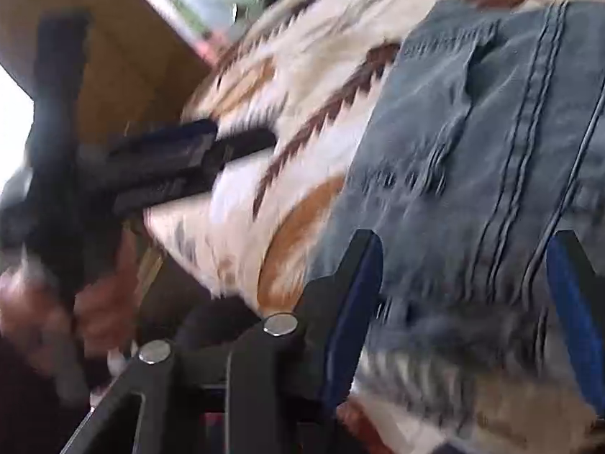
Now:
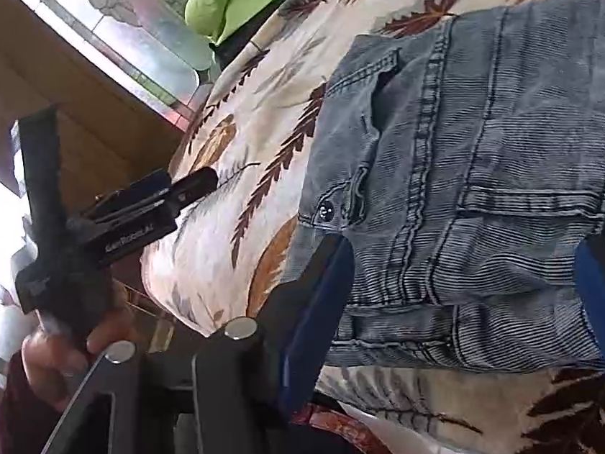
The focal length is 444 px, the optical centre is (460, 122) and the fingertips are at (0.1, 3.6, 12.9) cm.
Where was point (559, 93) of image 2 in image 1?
out of view
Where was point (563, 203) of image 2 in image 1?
out of view
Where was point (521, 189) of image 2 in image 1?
out of view
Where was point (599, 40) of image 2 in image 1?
out of view
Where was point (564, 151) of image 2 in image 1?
out of view
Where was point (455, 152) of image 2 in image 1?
[562, 144]
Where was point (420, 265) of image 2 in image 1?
[516, 262]
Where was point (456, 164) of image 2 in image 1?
[562, 158]
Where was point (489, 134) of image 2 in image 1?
[601, 133]
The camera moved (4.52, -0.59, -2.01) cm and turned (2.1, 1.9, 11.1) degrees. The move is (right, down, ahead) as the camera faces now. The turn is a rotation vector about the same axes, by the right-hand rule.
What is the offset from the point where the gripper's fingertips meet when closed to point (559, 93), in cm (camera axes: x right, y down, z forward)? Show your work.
In image 1: out of view, so can't triangulate
Depth ≈ 21.6 cm
Right of the camera = (x - centre x) · depth / focal length = (559 - 460) · 21.6 / 444 = 4.8 cm
Down from the camera = (y - centre y) · depth / focal length = (93 - 122) · 21.6 / 444 = -1.4 cm
From the fingertips = (right, down, depth) - fingertips = (4.8, -1.4, 21.6) - (0.1, 3.6, 12.9) = (4.7, -5.0, 8.7) cm
Is that point where the fingertips would close? no
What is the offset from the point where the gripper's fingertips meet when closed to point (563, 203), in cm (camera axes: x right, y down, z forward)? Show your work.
In image 1: out of view, so can't triangulate
Depth ≈ 17.8 cm
Right of the camera ≈ 4.3 cm
Down from the camera ≈ 3.4 cm
From the fingertips = (right, down, depth) - fingertips = (4.3, 3.4, 17.8) - (0.1, 3.6, 12.9) = (4.2, -0.2, 4.9) cm
Is that point where the fingertips would close? no
